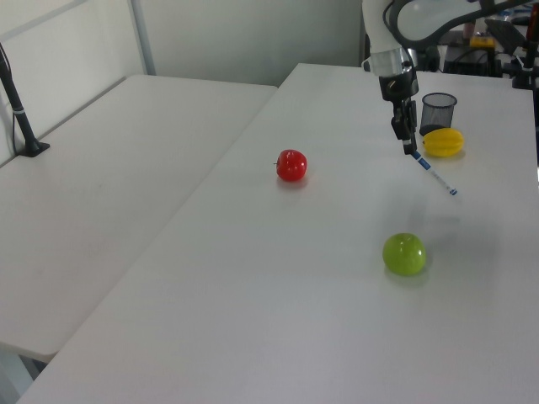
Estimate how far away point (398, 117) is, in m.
1.04
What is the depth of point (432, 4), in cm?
85.2
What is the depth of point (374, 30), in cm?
99.5
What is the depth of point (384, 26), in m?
0.98
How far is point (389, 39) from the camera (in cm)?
99.2
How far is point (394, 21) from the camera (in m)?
0.89
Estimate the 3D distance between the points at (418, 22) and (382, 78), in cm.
20.6
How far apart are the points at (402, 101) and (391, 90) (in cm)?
3.4
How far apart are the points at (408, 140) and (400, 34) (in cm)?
26.3
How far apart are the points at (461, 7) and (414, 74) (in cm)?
20.7
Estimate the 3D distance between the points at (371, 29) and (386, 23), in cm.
3.1
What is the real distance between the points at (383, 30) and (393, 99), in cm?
13.9
